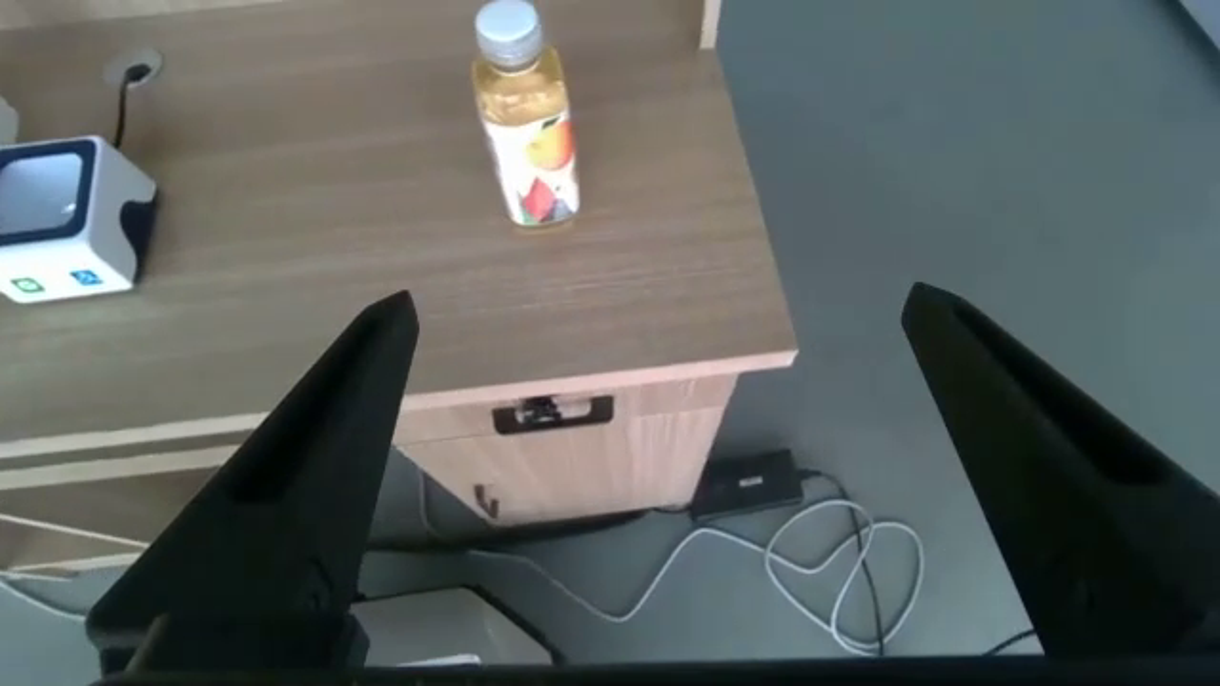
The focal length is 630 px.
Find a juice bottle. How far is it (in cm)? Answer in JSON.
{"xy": [523, 117], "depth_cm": 41.6}
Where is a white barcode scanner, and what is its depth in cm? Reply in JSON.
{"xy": [56, 218], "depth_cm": 46.9}
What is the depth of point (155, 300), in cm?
49.6
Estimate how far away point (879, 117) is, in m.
1.54
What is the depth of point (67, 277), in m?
0.48
